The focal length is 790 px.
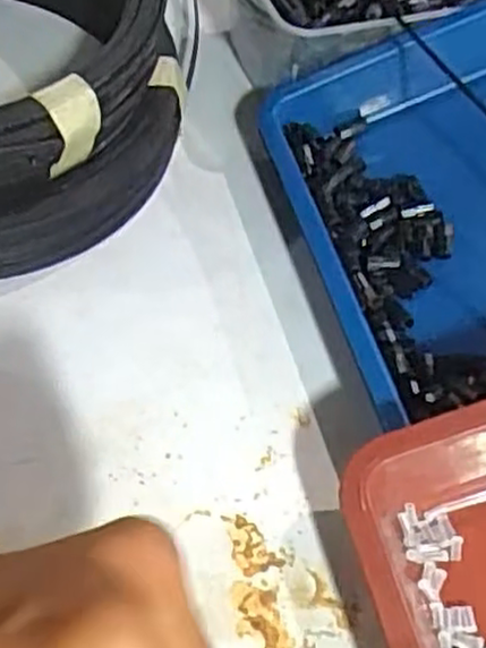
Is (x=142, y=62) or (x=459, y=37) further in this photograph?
(x=459, y=37)

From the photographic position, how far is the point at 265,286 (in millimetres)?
421

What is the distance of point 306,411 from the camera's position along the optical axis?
1.260ft

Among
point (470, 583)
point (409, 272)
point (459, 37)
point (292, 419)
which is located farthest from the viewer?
point (459, 37)

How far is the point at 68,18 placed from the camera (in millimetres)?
531

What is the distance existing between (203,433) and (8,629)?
22.4cm

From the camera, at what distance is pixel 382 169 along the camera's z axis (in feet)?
1.519

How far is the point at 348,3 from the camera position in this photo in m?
0.460

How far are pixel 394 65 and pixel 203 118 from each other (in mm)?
112

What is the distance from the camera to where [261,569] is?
33.2cm

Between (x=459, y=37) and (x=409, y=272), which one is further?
(x=459, y=37)

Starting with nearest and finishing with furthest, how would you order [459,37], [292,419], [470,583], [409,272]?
1. [470,583]
2. [292,419]
3. [409,272]
4. [459,37]

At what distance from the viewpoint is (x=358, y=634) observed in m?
0.324

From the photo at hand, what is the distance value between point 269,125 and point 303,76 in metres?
0.032

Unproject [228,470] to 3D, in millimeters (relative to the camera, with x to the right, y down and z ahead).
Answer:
(-7, 68, 356)

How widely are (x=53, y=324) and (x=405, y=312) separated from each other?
6.94 inches

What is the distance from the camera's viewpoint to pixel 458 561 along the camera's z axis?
0.344 m

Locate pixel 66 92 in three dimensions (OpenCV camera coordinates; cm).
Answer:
(-8.0, -10.2, 35.6)

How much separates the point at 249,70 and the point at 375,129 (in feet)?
0.309

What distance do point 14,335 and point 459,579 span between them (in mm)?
231

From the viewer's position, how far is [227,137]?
0.487 m

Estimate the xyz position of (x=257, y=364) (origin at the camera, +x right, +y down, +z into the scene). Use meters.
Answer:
(0.006, 0.021, 0.392)
